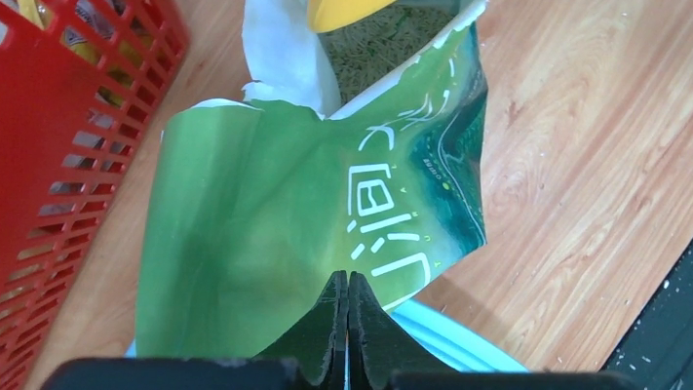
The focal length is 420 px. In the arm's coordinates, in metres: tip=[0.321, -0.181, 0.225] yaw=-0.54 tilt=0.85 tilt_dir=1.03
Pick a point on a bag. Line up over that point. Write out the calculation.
Bag: pixel (311, 186)
Where the gripper would land: (346, 268)
Gap right in the image ~ -0.015 m
Gap up in the image ~ 0.034 m
Image right, in the arm's axes = (cos(yaw), sin(yaw)) = (cos(-0.54), sin(-0.54)) = (0.858, -0.514)
Image up, in the arm's axes = (-sin(yaw), cos(yaw)) = (0.514, 0.858)
Move = gap right * image right + gap up * image up = -0.015 * (0.858, -0.514) + 0.034 * (0.514, 0.858) = (0.005, 0.037) m
Goal = tip + move = (0.321, -0.181) + (0.005, 0.037) = (0.326, -0.144) m
Length of the move = sqrt(0.005**2 + 0.037**2) = 0.037 m
Lined up already (within 0.02 m)? 0.037 >= 0.02, so no
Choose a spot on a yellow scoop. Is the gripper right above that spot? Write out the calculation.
Yellow scoop: pixel (325, 19)
Where the gripper would land: (346, 268)
Gap right in the image ~ -0.007 m
Gap up in the image ~ 0.078 m
Image right, in the arm's axes = (cos(yaw), sin(yaw)) = (cos(-0.54), sin(-0.54)) = (0.858, -0.514)
Image up, in the arm's axes = (-sin(yaw), cos(yaw)) = (0.514, 0.858)
Move = gap right * image right + gap up * image up = -0.007 * (0.858, -0.514) + 0.078 * (0.514, 0.858) = (0.034, 0.071) m
Goal = tip + move = (0.321, -0.181) + (0.034, 0.071) = (0.355, -0.110) m
Length of the move = sqrt(0.034**2 + 0.071**2) = 0.079 m
Lined up (within 0.02 m)? 0.079 >= 0.02, so no
